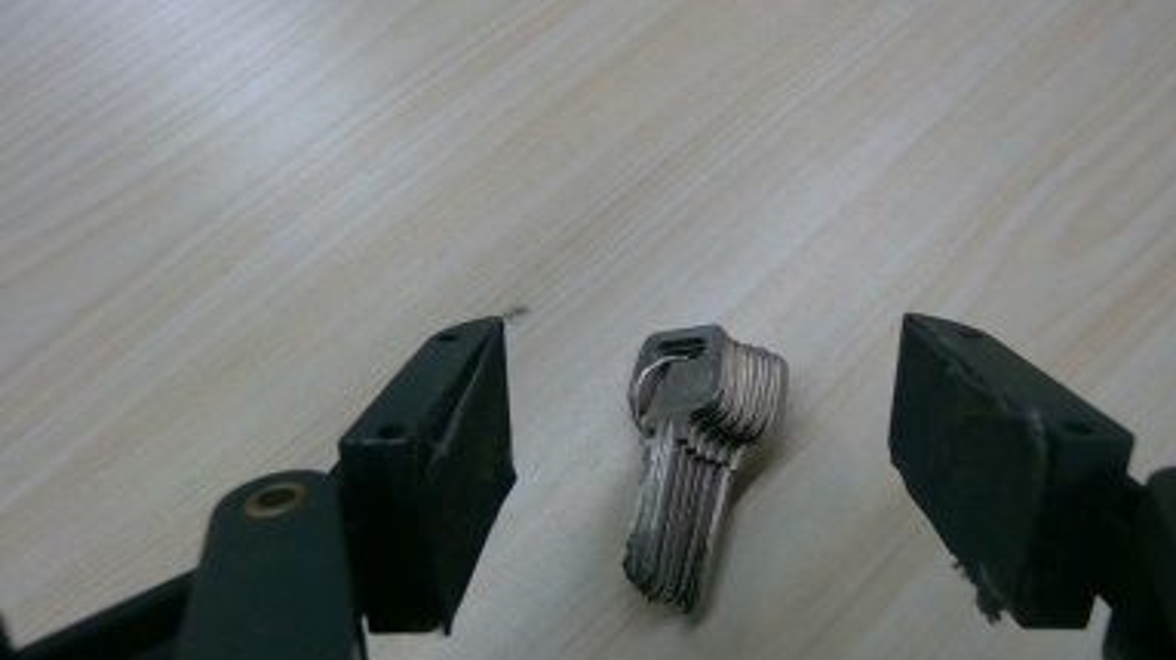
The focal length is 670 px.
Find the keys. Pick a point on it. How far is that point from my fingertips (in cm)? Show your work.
Where the fingertips would meet: pixel (708, 357), depth ≈ 11.4 cm
Keys: pixel (698, 458), depth ≈ 12.7 cm
Forward = object depth − fingertip depth = 12.7 − 11.4 = 1.3 cm
Right of the fingertips ≈ -0.1 cm
Down from the fingertips ≈ 2.0 cm
Straight-line distance = √(forward² + right² + down²) = √(1.3² + (-0.1)² + 2.0²) = 2.4 cm
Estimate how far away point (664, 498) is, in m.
0.12
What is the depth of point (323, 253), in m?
0.17
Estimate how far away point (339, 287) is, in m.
0.17
